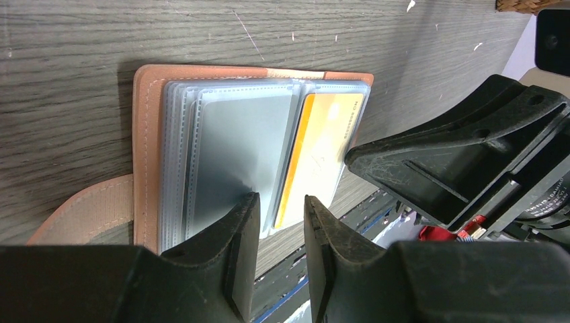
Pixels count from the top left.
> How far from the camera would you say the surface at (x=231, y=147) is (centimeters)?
Its depth is about 12.4 cm.
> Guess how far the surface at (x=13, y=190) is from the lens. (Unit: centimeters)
That's 8.4 cm.
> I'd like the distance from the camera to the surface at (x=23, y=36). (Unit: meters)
That's 0.071 m.
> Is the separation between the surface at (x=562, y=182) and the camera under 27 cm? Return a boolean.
True
